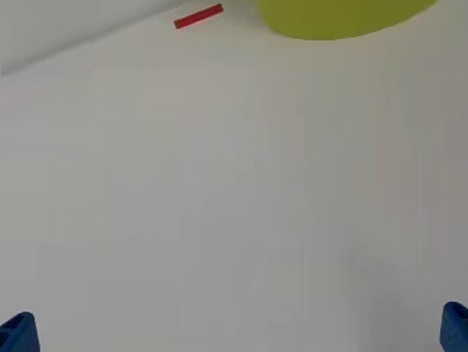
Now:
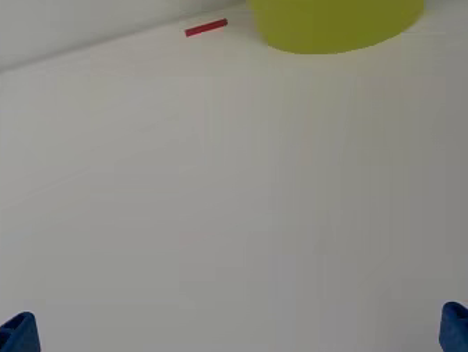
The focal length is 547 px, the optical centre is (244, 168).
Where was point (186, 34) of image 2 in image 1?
[176, 25]
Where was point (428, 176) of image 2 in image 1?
out of view
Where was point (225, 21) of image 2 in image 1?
[220, 7]
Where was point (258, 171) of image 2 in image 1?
[282, 198]
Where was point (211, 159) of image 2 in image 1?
[221, 184]
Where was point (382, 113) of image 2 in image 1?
[426, 110]
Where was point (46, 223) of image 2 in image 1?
[27, 280]
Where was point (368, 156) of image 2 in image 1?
[418, 169]
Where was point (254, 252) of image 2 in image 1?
[290, 313]
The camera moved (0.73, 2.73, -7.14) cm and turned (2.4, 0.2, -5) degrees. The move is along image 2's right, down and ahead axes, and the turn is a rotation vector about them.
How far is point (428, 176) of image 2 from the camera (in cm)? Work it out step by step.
In image 1: out of view, so can't triangulate
Depth ≈ 32.0 cm
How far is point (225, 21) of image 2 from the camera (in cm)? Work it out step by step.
In image 1: (220, 7)
Lens distortion: small
Without the rotation = (220, 7) rotated by (-2.4, -0.2, 5) degrees = (231, 30)
Disparity in y = 30 − 21 = 9 px, too small to triangulate
Depth ≈ 57.6 cm
